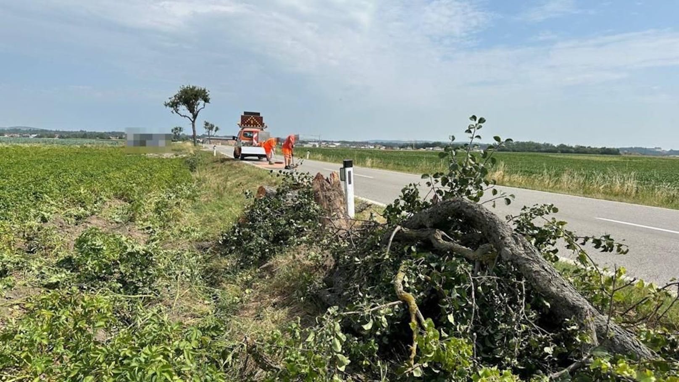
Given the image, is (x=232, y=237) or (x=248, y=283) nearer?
(x=248, y=283)

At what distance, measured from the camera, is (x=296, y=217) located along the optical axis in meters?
5.13

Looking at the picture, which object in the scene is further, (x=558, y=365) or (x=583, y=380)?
(x=558, y=365)

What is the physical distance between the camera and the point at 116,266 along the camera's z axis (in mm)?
4172

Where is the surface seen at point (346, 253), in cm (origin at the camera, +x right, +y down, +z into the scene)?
(6, 57, 374)

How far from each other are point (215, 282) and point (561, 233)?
351 cm

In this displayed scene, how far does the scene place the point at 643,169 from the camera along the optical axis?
39.3 metres

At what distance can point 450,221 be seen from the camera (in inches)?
129

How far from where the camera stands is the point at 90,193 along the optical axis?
959 cm

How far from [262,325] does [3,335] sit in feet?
5.60

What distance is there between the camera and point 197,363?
2.45 meters

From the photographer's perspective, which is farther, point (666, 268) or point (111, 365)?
point (666, 268)

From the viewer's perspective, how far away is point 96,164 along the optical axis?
19.1 metres

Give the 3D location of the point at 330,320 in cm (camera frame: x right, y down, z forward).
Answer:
(-5, 74, 236)

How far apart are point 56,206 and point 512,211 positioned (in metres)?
9.51

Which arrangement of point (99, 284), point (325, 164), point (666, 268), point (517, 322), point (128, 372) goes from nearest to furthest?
1. point (128, 372)
2. point (517, 322)
3. point (99, 284)
4. point (666, 268)
5. point (325, 164)

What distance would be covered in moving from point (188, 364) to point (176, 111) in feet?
188

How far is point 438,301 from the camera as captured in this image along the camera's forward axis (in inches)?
113

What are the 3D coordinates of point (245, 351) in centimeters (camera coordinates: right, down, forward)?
(-62, 106, 272)

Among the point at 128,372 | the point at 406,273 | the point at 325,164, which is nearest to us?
the point at 128,372

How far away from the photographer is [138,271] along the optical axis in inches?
160

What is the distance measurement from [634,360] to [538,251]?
2.90 feet

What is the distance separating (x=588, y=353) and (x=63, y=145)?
232 ft
